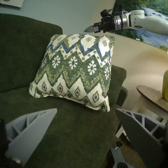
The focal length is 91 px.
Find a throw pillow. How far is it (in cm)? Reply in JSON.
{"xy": [76, 71], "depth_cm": 39.7}
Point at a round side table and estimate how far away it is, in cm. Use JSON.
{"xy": [154, 95], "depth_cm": 85.2}
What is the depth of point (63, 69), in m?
0.41
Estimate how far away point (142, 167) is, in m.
0.76
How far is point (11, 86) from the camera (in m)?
0.46
